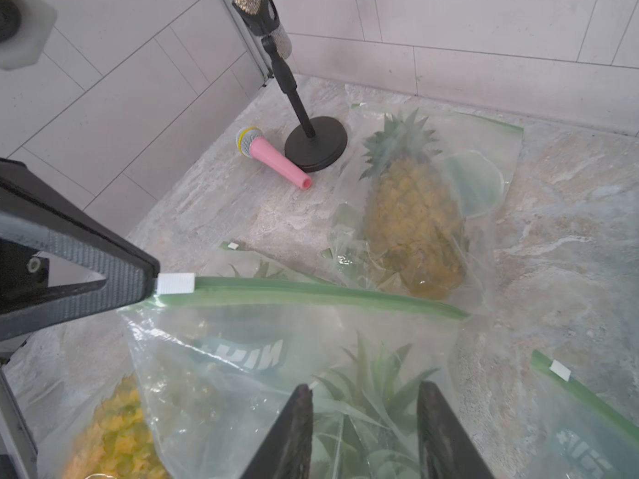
1. The gripper must shift which way to line up with the green zip strip near <630, 434>, left or right? Answer in a sentence.
Relative to the end effector, the green zip strip near <630, 434> falls on the right.
2. In the camera on the hand, the green zip strip near <630, 434> is how much up or down from the gripper center line? Measure in inches. Answer in a sentence.
Seen from the wrist camera, the green zip strip near <630, 434> sits off the gripper axis vertically, at 7.2 inches down.
3. Find the distance between the green zip strip near <630, 434> and the camera. Measure in inches. Answer in a sentence.
The range from the camera to the green zip strip near <630, 434> is 10.4 inches.
